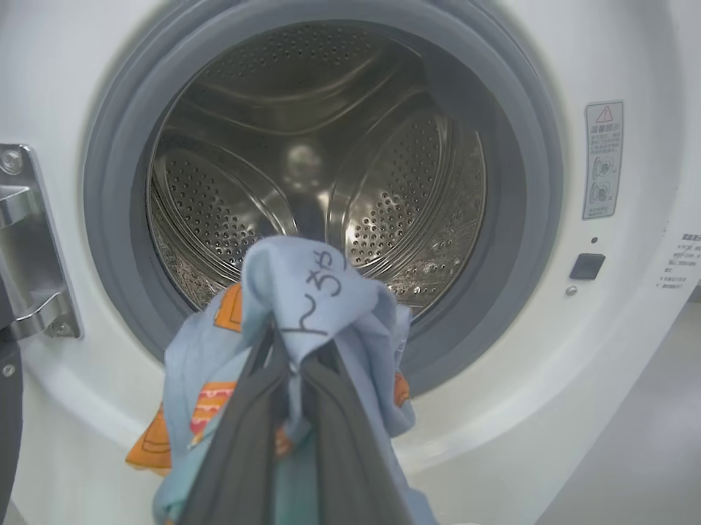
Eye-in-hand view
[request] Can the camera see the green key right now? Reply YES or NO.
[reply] NO
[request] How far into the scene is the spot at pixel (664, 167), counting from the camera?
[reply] roughly 26.1 centimeters
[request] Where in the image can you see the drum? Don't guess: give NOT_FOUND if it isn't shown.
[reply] (312, 182)
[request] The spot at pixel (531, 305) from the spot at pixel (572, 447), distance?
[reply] roughly 18.7 centimeters
